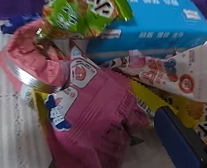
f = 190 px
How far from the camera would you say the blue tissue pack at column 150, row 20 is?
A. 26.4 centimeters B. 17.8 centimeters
B
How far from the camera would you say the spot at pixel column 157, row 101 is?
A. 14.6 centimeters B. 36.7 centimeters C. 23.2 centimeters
A
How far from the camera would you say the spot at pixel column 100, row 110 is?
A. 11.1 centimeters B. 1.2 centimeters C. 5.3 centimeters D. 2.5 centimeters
A
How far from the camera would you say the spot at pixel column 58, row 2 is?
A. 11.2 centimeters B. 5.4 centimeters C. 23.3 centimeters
A
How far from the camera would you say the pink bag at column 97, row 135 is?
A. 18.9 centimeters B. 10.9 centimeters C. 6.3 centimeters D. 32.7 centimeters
B
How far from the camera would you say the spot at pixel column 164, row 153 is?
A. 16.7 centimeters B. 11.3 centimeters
A
